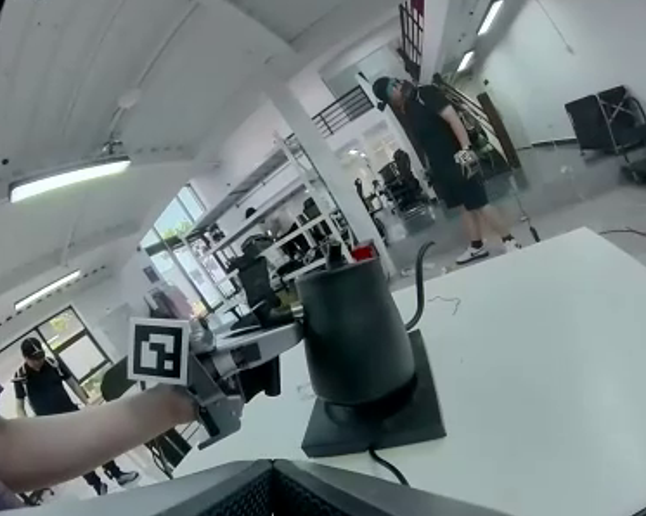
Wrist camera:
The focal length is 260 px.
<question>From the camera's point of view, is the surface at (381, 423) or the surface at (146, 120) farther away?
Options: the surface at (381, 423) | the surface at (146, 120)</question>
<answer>the surface at (146, 120)</answer>
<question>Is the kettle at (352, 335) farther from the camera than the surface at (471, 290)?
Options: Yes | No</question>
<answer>No</answer>
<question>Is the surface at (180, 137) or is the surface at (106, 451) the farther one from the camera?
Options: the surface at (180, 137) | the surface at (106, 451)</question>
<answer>the surface at (180, 137)</answer>
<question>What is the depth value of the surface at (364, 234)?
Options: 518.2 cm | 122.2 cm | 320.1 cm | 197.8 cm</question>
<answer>320.1 cm</answer>
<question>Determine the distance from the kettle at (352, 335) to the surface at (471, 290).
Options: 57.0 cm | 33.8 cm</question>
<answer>33.8 cm</answer>
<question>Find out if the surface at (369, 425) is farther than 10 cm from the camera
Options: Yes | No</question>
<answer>Yes</answer>
